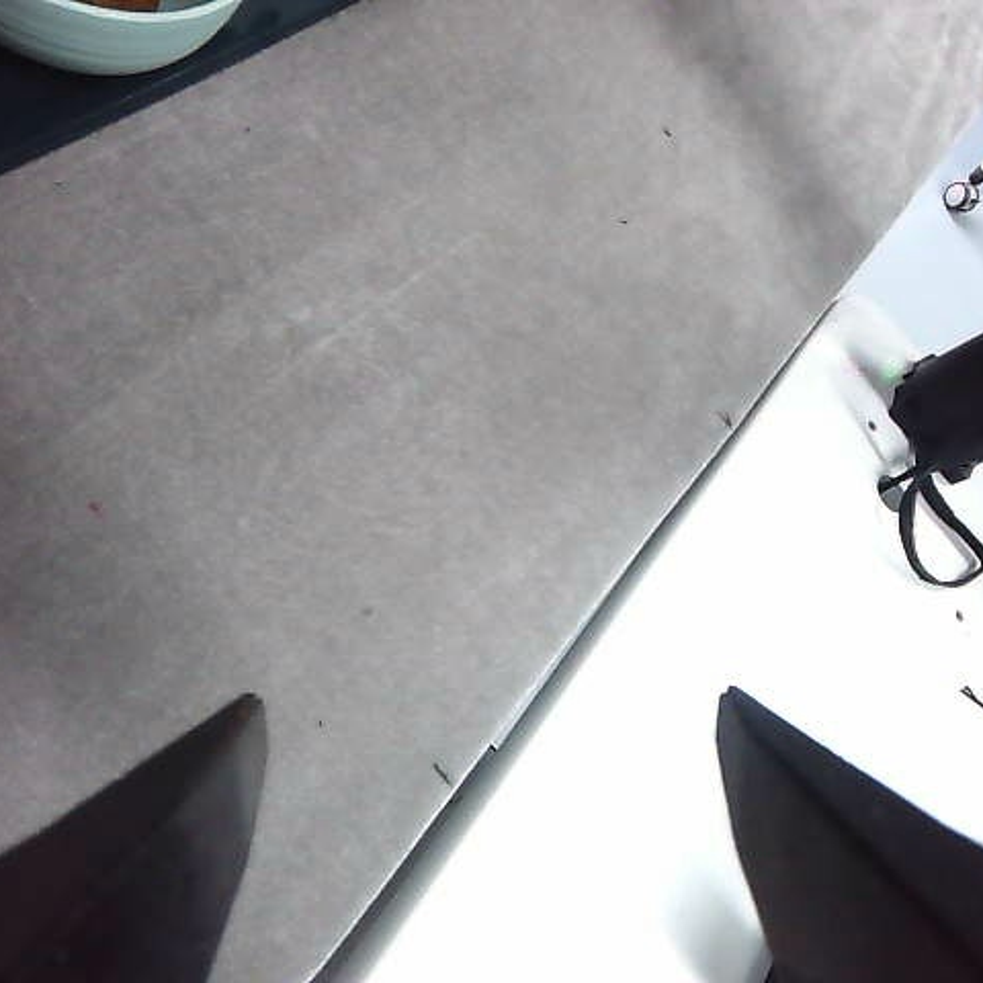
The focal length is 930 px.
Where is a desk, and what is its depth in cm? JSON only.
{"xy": [338, 369], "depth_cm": 34.3}
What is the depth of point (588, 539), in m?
0.375
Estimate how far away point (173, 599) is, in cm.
28.8
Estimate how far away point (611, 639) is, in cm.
36.5
